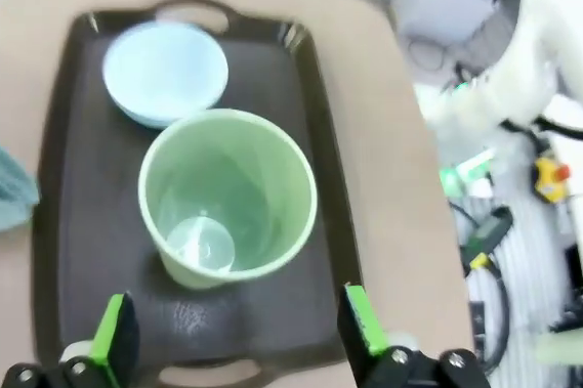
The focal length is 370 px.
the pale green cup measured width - 9 centimetres
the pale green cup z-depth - 30 centimetres
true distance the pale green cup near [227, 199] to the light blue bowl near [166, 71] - 16 centimetres
